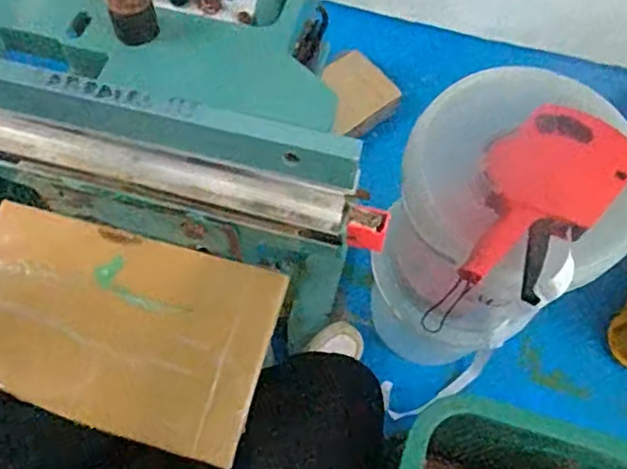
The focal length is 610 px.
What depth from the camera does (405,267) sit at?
0.876 m

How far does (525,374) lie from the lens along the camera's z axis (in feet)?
3.679

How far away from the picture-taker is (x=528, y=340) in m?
1.139

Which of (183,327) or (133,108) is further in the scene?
(183,327)

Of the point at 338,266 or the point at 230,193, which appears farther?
the point at 338,266

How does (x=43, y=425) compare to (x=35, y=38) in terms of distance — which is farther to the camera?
(x=43, y=425)

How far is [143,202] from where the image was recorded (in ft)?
1.674

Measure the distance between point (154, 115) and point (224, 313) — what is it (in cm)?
20.4

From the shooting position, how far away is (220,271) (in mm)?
560

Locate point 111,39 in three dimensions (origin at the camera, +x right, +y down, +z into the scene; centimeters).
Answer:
(-14.3, -13.7, 43.3)

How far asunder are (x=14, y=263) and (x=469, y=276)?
0.429 metres

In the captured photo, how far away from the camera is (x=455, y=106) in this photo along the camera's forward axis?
27.35 inches

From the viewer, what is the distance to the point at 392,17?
4.357 ft

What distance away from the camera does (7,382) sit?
52.0 centimetres

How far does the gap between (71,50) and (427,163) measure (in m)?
0.417

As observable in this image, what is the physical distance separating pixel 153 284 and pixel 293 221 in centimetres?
16.6

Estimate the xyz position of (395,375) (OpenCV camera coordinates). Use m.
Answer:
(0.149, 0.258, 1.122)

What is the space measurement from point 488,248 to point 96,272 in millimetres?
372

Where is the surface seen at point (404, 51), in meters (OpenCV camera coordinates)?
(0.202, -0.405, 1.363)

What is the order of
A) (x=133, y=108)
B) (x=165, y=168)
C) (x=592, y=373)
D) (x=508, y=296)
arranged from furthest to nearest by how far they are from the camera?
(x=592, y=373) > (x=508, y=296) > (x=165, y=168) > (x=133, y=108)

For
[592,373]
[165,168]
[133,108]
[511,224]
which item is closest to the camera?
[133,108]

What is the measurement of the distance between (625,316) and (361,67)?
713mm

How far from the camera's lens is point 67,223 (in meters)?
0.575
